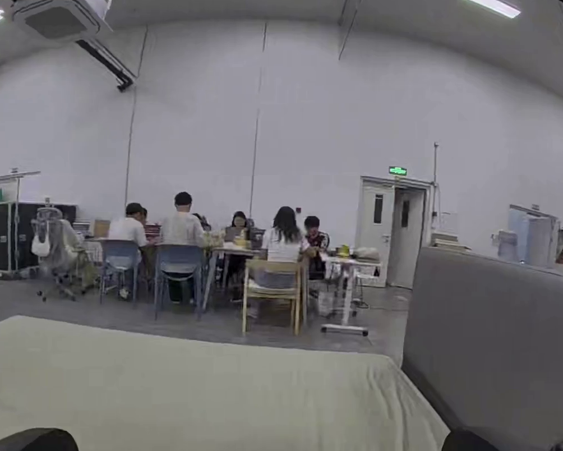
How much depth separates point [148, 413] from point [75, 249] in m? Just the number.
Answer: 2.78
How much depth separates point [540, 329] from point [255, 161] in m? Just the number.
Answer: 5.52
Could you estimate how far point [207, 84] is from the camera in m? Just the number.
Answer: 5.99
